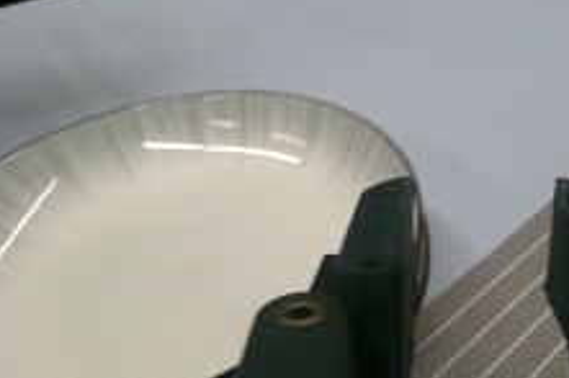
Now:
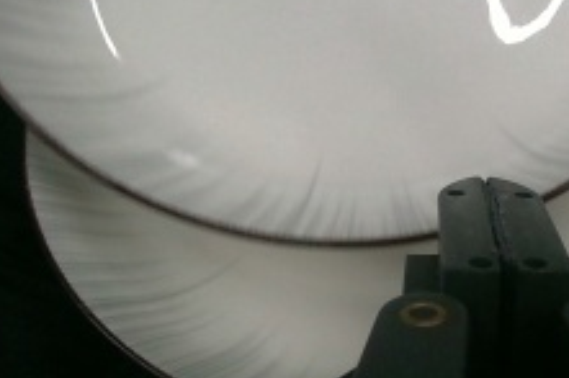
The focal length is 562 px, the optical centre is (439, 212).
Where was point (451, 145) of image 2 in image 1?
[222, 311]
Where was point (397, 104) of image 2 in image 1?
[180, 291]
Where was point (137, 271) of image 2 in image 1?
out of view
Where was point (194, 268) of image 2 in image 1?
out of view
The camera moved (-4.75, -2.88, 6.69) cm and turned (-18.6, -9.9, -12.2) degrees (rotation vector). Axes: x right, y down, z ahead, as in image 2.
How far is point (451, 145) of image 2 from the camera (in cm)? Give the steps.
Same point in image 1: (222, 311)
Lens distortion: small
With the camera's turn undone = (222, 311) rotated by (18.6, 9.9, 12.2) degrees = (330, 91)
Disparity in x = 330 - 451 = -121 px
Pixels from centre = 330 - 439 = -109 px
Depth = (focal length * move right - pixels from centre * move ahead) / disparity = (562 * (-4.75) - (-109) * 6.69) / (-121) = (-2669.5 - (-729.21)) / (-121) = -1940.29 / (-121) = 16.0 cm
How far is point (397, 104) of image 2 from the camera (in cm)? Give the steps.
Same point in image 1: (180, 291)
Lens distortion: small
With the camera's turn undone = (180, 291) rotated by (18.6, 9.9, 12.2) degrees = (295, 64)
Disparity in x = 295 - 397 = -102 px
Pixels from centre = 295 - 439 = -144 px
Depth = (focal length * move right - pixels from centre * move ahead) / disparity = (562 * (-4.75) - (-144) * 6.69) / (-102) = (-2669.5 - (-963.36)) / (-102) = -1706.14 / (-102) = 16.7 cm
